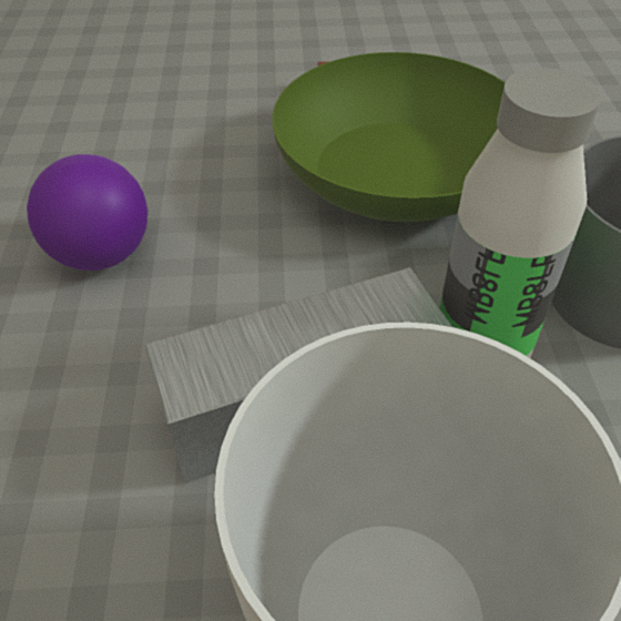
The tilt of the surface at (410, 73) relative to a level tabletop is 66°.
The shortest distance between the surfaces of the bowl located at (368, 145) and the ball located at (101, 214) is 7 cm.
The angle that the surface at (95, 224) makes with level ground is 64°.
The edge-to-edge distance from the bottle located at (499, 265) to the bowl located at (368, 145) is 4 cm.
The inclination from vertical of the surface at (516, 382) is 0°.
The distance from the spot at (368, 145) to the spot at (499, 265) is 19 cm.
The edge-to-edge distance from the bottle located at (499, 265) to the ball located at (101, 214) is 15 cm.
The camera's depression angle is 48°.
